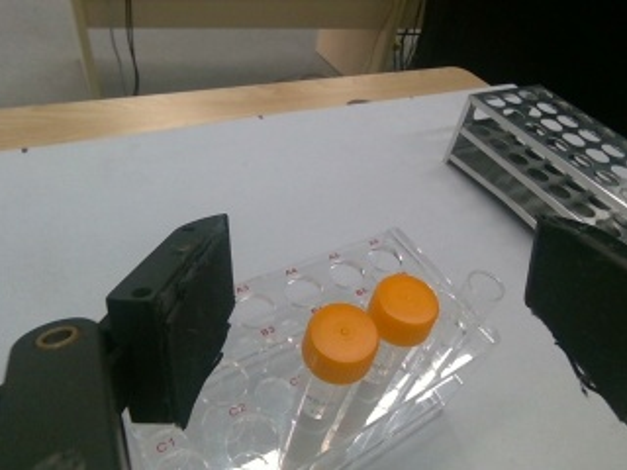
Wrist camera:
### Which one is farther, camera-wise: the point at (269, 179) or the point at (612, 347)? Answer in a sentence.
Given the point at (269, 179) and the point at (612, 347), the farther one from the lens is the point at (269, 179).

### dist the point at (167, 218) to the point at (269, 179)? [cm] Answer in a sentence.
The estimated distance from the point at (269, 179) to the point at (167, 218) is 9.0 cm.

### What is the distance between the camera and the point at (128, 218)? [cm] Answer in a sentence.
Measured from the camera, the point at (128, 218) is 30.5 cm away.

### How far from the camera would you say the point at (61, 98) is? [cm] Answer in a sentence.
The point at (61, 98) appears at a camera distance of 166.2 cm.

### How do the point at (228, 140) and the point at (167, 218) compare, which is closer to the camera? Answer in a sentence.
Checking the point at (228, 140) against the point at (167, 218), the one with less depth is the point at (167, 218).

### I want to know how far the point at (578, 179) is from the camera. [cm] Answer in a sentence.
From the viewpoint of this photo, the point at (578, 179) is 30.4 cm away.

